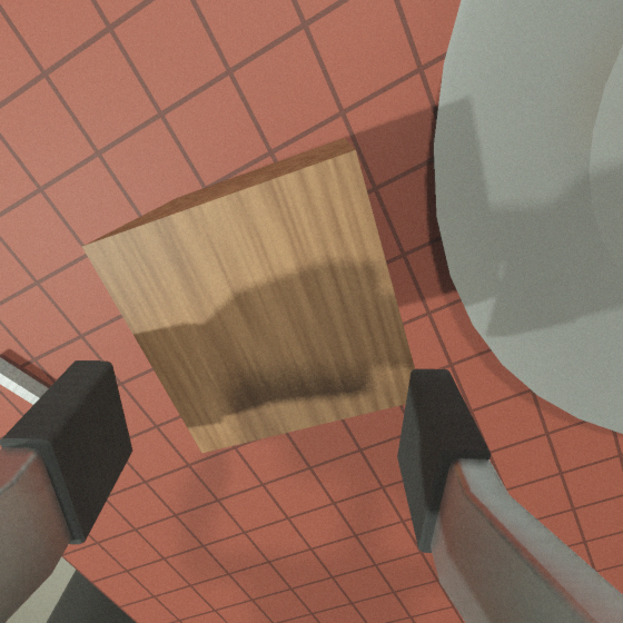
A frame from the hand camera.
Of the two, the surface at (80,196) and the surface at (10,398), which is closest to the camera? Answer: The surface at (80,196).
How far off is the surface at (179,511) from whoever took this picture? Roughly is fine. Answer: ~0.20 m.
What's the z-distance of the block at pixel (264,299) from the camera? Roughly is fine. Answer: ~0.09 m.
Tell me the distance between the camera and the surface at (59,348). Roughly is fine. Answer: ~0.16 m.
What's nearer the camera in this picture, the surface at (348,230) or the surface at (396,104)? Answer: The surface at (348,230).
